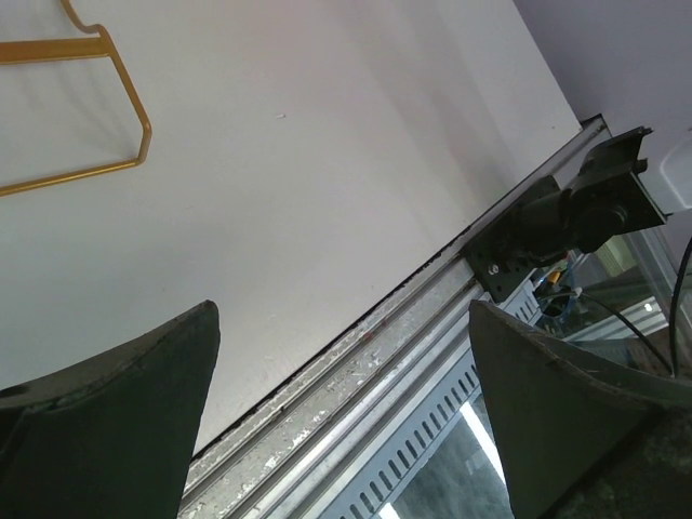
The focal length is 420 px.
In terms of distance to the camera, which is greater: point (x=4, y=273) or point (x=381, y=290)? point (x=381, y=290)
Depth-wise, which is further back, point (x=51, y=468) or point (x=356, y=182)? point (x=356, y=182)
Which is more close to camera, point (x=424, y=461) or point (x=535, y=190)? point (x=424, y=461)
From this vantage point, how far off is point (x=431, y=475)? 351 mm
Between point (x=431, y=475) and point (x=4, y=273), what's the distance? 337 mm
What distance separates point (x=424, y=461) from point (x=356, y=182)? 247 mm
